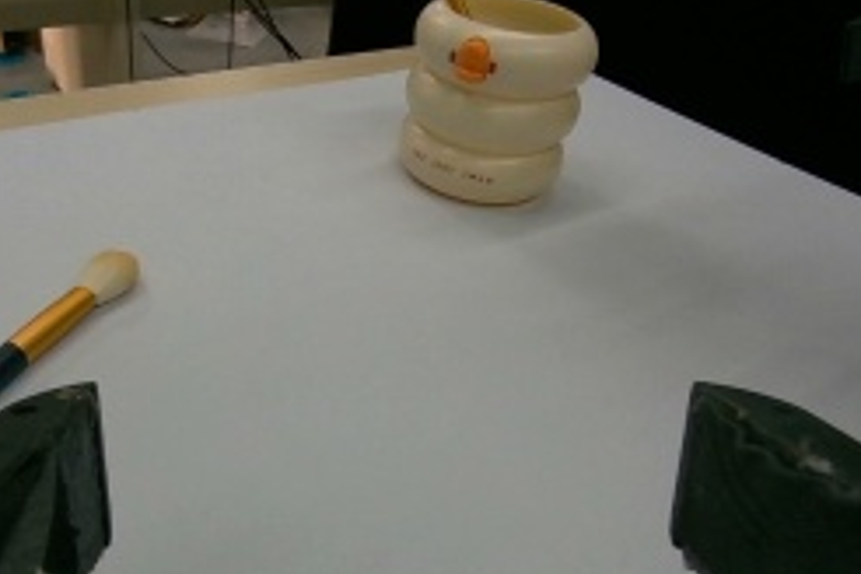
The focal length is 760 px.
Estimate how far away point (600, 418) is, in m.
0.323
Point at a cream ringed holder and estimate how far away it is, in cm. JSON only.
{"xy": [498, 110], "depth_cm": 41.5}
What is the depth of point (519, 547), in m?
0.266
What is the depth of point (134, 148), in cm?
46.5
